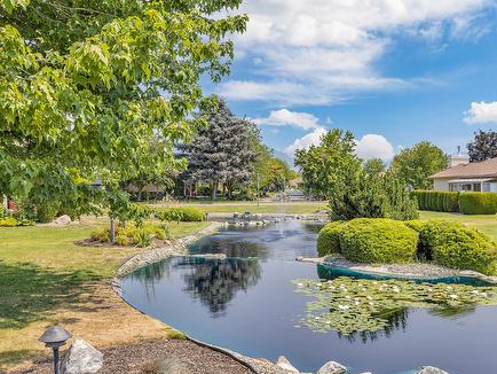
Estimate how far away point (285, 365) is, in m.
6.383
